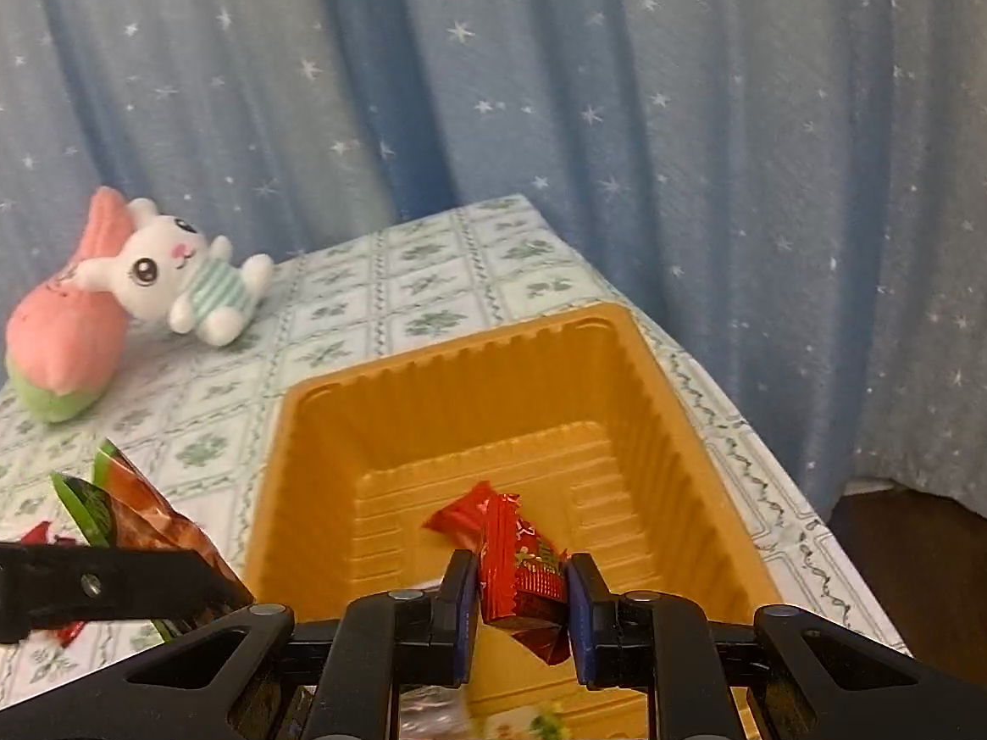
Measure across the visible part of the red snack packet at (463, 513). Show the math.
Real span: about 3.7 cm
Edge pixels: (449, 538), (483, 480)
Apparent span = sqrt((483 - 449)^2 + (538 - 480)^2) = 67 px
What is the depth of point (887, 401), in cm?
106.2
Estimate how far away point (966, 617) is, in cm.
94.3
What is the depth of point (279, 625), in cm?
8.4
